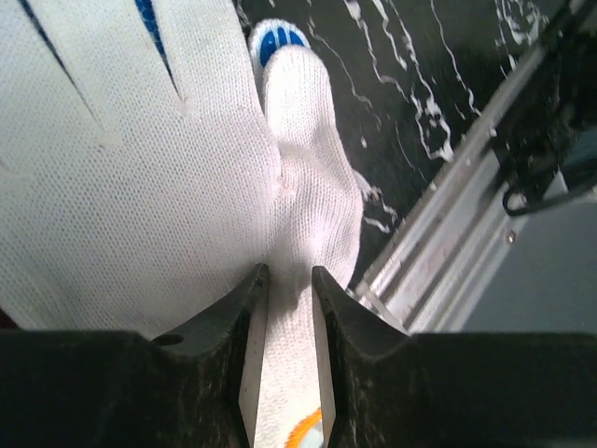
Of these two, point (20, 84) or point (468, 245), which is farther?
point (468, 245)

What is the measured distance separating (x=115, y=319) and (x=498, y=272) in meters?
0.251

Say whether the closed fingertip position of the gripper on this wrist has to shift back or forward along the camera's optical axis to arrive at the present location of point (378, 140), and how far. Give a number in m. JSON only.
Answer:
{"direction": "forward", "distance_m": 0.036}

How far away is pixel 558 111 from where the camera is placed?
0.839 feet

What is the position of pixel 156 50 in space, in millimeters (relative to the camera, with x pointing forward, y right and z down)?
(121, -45, -59)

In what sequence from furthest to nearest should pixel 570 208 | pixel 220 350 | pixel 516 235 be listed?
pixel 570 208, pixel 516 235, pixel 220 350

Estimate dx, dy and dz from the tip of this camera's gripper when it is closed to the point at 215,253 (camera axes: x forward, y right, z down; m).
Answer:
(-0.011, -0.028, -0.009)

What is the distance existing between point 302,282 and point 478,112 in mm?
163

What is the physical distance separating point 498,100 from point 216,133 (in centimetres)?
19.8

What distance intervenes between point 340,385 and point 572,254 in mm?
345

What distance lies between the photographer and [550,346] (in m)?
0.033

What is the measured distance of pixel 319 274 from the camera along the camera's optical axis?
13.2 cm

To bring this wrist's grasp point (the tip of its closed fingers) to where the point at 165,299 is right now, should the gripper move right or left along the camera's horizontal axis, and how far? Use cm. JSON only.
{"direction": "left", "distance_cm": 4.5}

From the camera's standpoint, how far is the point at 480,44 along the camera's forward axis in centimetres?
21.7

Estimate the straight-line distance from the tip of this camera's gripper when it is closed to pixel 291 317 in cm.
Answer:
2.0

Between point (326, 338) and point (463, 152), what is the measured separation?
6.92 inches

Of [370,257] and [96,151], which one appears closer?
[96,151]

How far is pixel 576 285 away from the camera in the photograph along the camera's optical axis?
0.337 metres

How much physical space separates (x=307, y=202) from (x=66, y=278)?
0.088 m

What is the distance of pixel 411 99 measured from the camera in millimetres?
194

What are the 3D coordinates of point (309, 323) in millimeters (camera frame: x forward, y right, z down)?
(160, 8, 42)

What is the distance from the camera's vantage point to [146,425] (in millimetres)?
41

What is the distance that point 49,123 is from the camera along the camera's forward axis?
107mm

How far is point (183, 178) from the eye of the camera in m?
0.128

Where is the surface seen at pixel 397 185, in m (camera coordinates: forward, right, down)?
(0.198, 0.058, -0.023)

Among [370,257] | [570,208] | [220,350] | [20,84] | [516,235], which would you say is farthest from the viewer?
[570,208]

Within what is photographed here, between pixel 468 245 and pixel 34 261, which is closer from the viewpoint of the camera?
pixel 34 261
